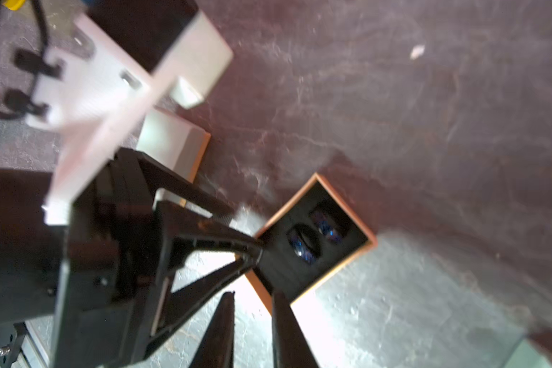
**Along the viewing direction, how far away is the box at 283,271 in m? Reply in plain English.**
From where the picture was taken, the box at 283,271 is about 0.157 meters away.

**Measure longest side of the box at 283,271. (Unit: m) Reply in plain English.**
The estimated length of the box at 283,271 is 0.079 meters.

